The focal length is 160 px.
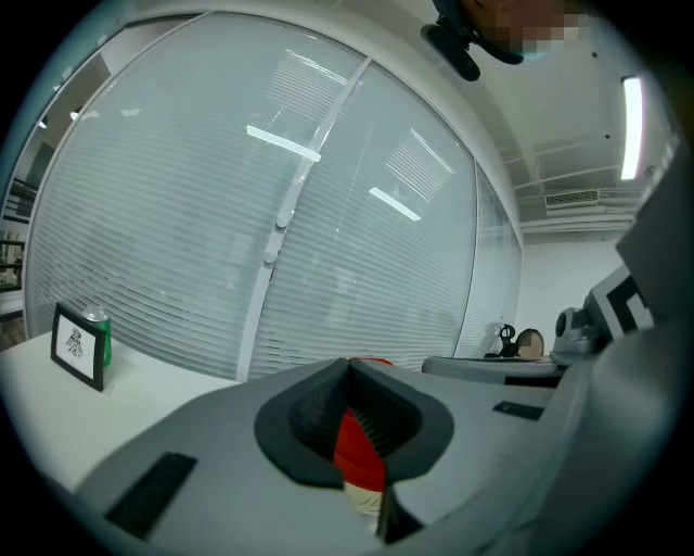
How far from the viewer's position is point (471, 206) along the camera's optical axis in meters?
0.876

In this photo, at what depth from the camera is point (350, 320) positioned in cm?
49.8

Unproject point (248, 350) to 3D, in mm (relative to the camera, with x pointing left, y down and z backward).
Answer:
(246, 188, -356)

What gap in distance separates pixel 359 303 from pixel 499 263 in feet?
5.049

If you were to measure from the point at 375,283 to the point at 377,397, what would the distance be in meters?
0.473

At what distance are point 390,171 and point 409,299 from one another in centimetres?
50.4

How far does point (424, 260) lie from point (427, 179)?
0.390 meters

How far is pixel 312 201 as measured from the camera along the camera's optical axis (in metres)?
0.431

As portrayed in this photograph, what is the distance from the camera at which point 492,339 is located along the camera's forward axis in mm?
1226

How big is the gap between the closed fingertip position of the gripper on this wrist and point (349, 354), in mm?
440

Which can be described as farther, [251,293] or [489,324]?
[489,324]

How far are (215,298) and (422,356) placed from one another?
32.30 inches

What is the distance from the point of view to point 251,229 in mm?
366

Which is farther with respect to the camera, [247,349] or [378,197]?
[378,197]

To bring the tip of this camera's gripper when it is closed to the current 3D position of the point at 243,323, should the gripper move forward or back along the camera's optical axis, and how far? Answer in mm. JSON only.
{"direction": "forward", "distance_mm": 254}

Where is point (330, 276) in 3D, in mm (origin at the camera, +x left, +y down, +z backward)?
(47, 2, -464)

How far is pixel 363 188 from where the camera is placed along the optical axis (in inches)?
19.85

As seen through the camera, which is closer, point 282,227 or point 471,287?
point 282,227

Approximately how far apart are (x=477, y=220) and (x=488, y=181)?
68.9cm

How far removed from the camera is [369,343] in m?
0.533

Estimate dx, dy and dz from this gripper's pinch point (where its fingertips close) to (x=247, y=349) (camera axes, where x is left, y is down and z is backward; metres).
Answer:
(0.256, 0.132, -0.245)

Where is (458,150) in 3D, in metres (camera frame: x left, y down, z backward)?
(-0.773, -0.870, -0.838)

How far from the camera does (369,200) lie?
0.515 metres

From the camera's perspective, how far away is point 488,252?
3.358 feet

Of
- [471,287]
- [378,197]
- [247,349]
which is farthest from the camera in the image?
[471,287]

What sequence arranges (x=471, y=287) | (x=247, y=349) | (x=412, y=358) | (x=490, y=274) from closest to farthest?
1. (x=247, y=349)
2. (x=412, y=358)
3. (x=471, y=287)
4. (x=490, y=274)

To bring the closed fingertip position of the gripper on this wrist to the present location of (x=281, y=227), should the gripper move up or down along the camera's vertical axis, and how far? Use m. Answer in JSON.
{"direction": "up", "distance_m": 0.172}
